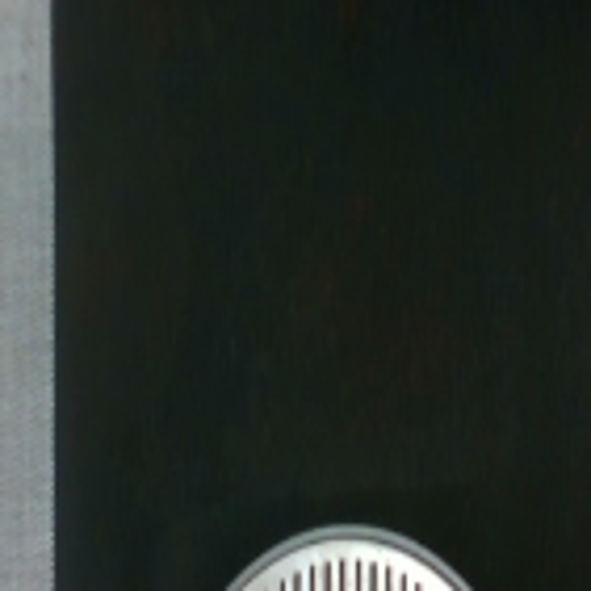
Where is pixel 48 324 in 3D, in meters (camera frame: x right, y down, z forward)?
(-0.099, 0.008, 0.410)

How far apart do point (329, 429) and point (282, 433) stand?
0.061 ft

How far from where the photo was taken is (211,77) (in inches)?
16.67

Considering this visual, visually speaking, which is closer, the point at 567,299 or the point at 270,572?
the point at 270,572

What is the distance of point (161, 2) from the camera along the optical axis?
424mm

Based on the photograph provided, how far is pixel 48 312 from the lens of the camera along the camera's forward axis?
410 mm

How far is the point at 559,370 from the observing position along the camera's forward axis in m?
0.427

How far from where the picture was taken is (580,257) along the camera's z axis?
431 mm

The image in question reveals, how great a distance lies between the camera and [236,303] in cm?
41.7

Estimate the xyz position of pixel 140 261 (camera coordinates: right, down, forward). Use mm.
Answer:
(-63, -9, 415)

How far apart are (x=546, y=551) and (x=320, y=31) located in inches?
6.65

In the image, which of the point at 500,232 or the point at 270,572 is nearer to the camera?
the point at 270,572

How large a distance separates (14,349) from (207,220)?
84mm

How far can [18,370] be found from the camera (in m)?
0.408

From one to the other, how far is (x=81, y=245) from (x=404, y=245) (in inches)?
5.19

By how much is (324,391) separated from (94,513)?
0.318 ft

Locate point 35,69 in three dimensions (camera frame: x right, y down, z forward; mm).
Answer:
(-106, -62, 417)

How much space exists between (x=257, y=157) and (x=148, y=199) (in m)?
0.046

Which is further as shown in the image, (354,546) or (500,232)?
(500,232)

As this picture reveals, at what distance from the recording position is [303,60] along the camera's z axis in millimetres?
428

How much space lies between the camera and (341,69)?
16.88 inches
